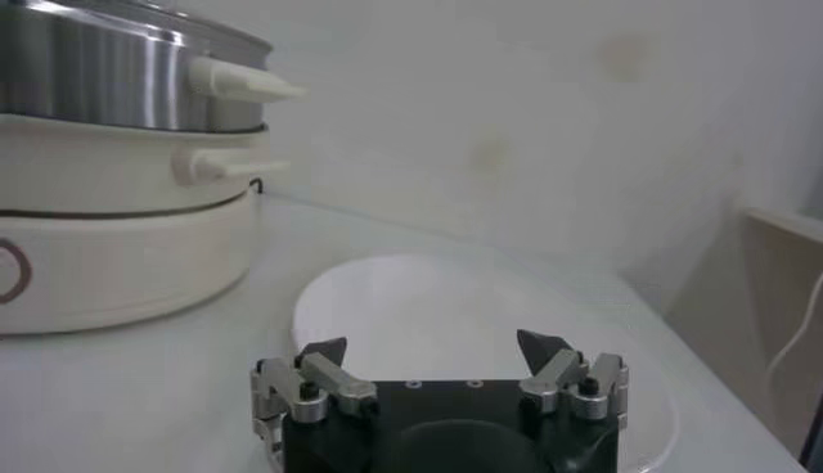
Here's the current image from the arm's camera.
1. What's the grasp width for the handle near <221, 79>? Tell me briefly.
About 2.4 cm, judging by the image.
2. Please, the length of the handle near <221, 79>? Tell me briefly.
Best guess, 8.0 cm.
